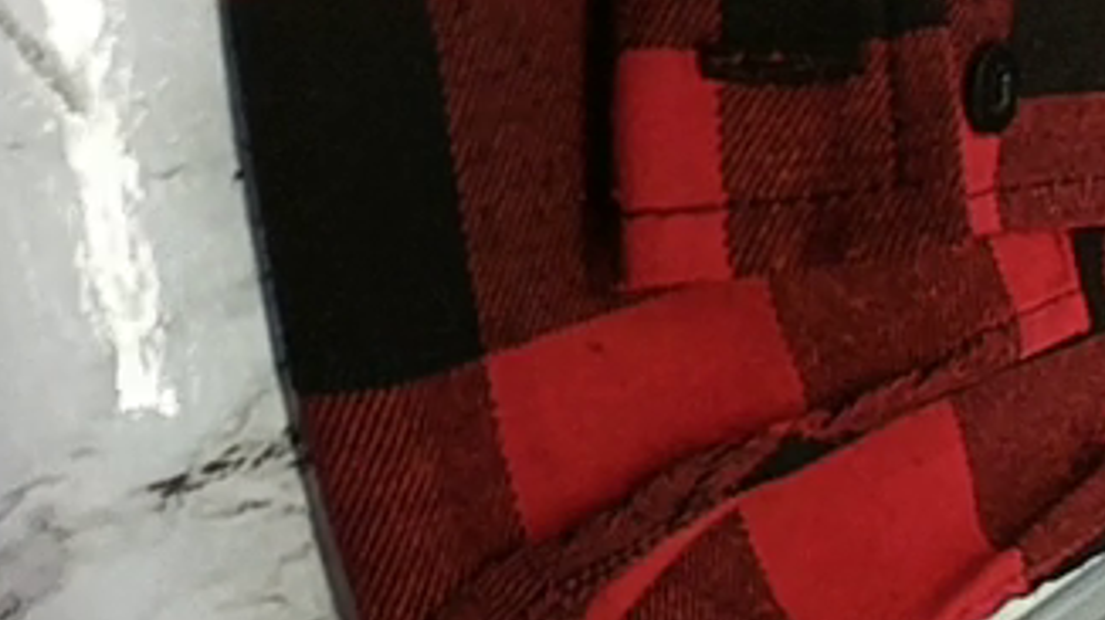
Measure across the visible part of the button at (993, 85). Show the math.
Actual span ≈ 1.2 cm
Edge pixels: (993, 45), (993, 133)
Span in the image = 133 − 45 = 88 px
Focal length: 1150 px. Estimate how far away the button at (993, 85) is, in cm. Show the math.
Depth = focal length × actual span ÷ span in the image = 1150 × 1.2 ÷ 88 = 15.7 cm
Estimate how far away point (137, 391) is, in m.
0.100
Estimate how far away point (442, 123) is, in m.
0.110
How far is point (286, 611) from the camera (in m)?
0.110
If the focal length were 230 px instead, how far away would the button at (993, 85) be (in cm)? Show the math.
Depth = focal length × actual span ÷ span in the image = 230 × 1.2 ÷ 88 = 3.1 cm
